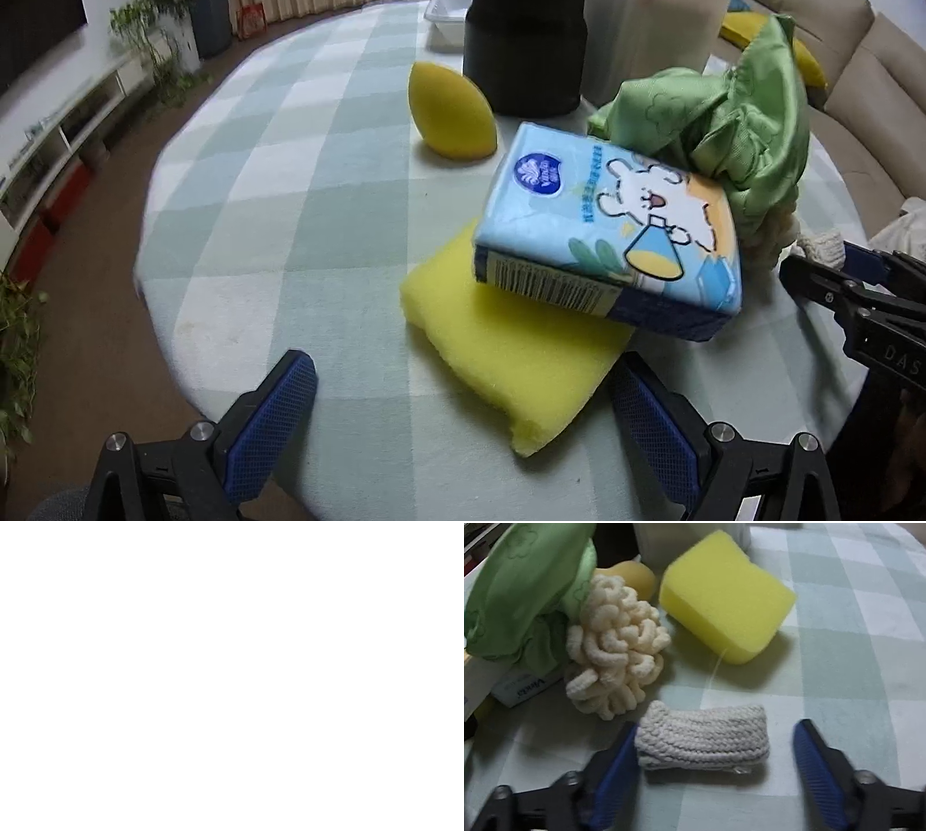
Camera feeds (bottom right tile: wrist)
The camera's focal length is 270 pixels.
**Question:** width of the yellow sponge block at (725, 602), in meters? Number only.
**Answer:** 0.065

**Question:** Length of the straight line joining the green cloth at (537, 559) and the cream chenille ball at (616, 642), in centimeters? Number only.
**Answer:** 4.7

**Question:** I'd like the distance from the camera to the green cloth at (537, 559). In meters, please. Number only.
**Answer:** 0.076

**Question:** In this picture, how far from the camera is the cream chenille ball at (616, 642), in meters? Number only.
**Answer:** 0.104

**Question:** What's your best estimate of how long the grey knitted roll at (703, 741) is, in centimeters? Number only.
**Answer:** 5.2

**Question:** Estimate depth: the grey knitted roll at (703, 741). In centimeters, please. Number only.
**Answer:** 10.0

